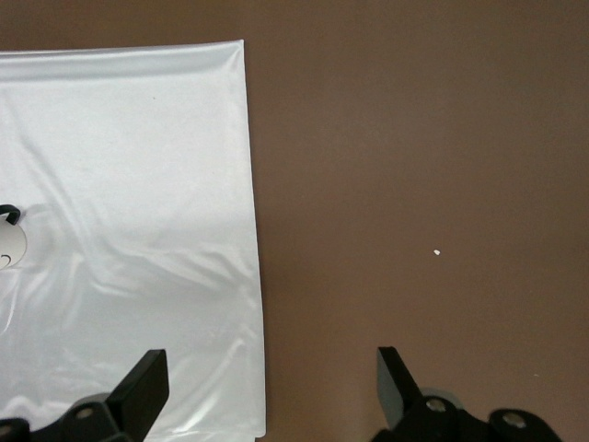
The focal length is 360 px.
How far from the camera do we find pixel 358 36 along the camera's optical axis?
0.553 metres

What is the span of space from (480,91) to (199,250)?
1.729 feet

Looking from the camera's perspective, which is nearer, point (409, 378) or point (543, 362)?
point (409, 378)

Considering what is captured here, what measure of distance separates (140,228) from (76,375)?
11.59 inches

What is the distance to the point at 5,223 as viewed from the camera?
0.571 metres

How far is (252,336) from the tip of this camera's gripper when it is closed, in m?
0.485

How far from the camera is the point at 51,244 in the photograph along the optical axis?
596mm

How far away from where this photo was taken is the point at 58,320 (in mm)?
616

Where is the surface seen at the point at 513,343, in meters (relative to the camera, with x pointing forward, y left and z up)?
(0.628, -0.385, -0.216)

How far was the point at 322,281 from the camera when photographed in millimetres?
612

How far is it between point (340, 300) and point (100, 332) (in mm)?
423

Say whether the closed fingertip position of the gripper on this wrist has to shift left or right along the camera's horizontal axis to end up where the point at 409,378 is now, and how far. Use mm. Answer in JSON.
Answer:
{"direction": "right", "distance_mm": 50}

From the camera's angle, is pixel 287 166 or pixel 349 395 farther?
pixel 349 395

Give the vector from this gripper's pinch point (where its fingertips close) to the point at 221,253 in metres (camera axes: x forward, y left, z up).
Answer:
(0.438, 0.116, 0.007)

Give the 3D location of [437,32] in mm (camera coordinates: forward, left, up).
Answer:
(552, -220, 297)

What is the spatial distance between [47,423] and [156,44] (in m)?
0.692

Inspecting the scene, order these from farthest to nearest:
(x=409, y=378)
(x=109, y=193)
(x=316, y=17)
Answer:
(x=109, y=193), (x=316, y=17), (x=409, y=378)

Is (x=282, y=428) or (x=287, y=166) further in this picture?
(x=282, y=428)

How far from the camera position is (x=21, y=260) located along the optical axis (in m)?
0.599

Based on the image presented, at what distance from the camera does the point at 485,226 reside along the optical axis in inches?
23.50

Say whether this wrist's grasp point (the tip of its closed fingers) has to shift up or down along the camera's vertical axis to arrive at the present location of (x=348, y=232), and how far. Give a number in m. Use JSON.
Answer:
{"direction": "up", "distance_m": 0.043}

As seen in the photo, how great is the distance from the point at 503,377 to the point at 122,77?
82.8 cm

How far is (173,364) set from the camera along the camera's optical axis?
630 millimetres

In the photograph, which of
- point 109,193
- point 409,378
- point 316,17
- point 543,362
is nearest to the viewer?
point 409,378

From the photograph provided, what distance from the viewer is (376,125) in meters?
0.574

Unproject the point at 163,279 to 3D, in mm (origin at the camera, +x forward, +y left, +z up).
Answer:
(607, 228, -97)

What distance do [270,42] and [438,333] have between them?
0.564 metres
